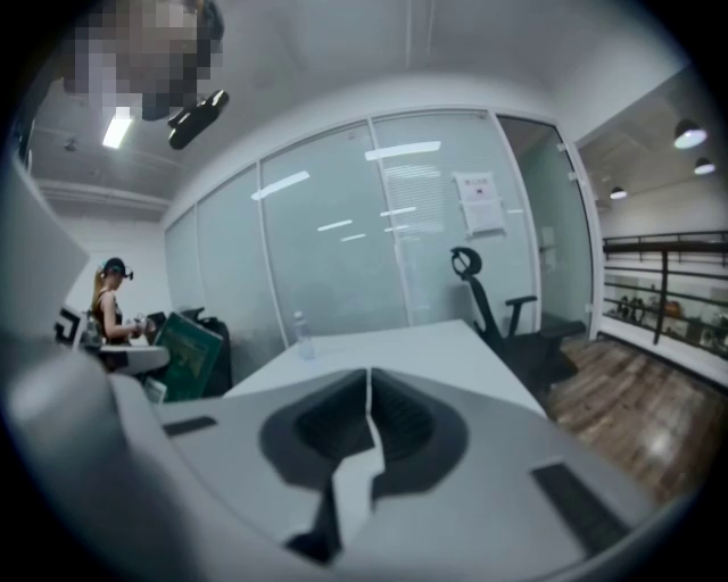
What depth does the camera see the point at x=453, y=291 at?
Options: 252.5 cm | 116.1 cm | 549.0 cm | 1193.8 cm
116.1 cm
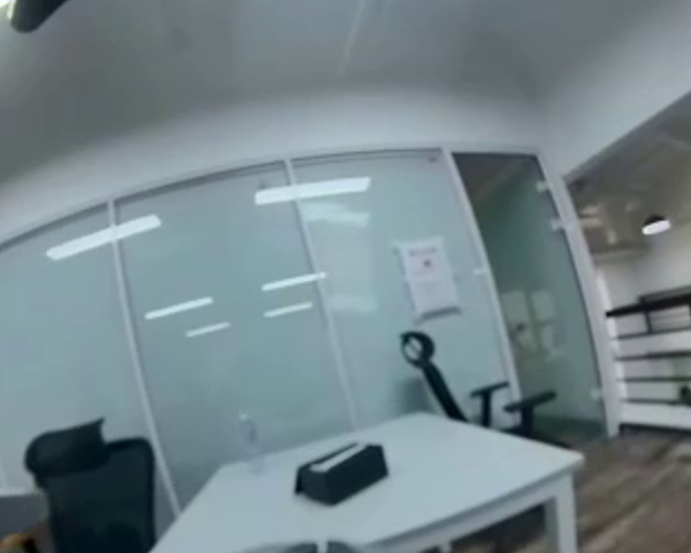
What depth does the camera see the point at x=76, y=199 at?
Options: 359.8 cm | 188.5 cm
188.5 cm
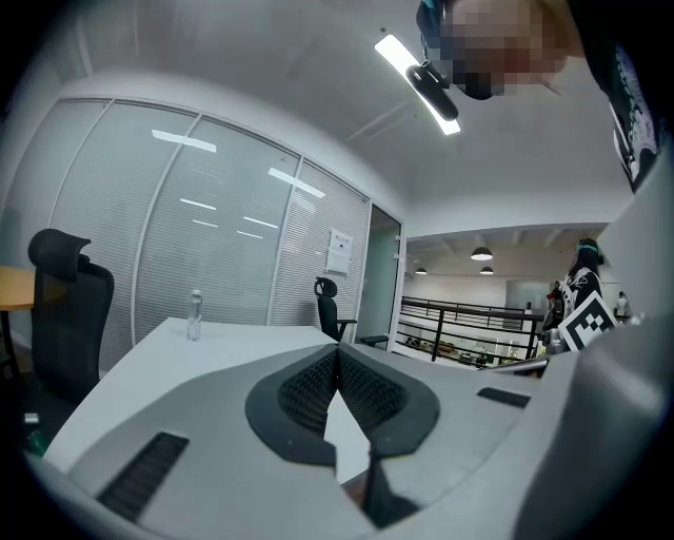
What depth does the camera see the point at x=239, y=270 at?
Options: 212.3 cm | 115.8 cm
115.8 cm
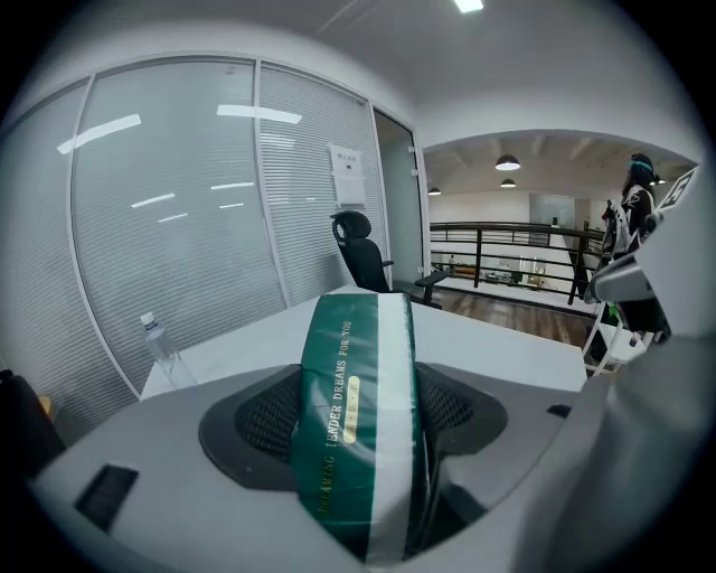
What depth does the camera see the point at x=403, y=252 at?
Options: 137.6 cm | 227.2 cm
227.2 cm
